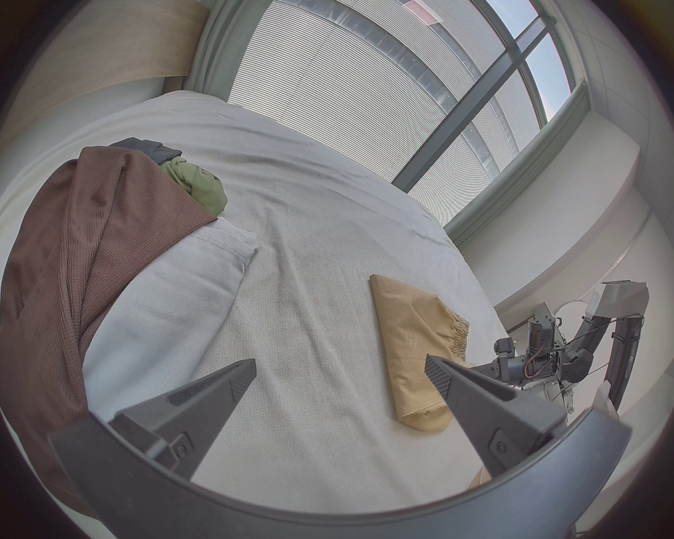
- What depth would a depth sensor at the camera report for pixel (240, 321)?
Options: 38.0 cm | 8.7 cm | 18.2 cm
- 18.2 cm
- Estimate depth: pixel (474, 194).
Options: 140.4 cm | 222.9 cm
- 140.4 cm
- Pixel (325, 165) or pixel (225, 357), which one's closer?
Options: pixel (325, 165) | pixel (225, 357)
- pixel (225, 357)
- Work out how far pixel (309, 230) is from pixel (421, 427).
Options: 21.2 cm | 38.1 cm
- 38.1 cm
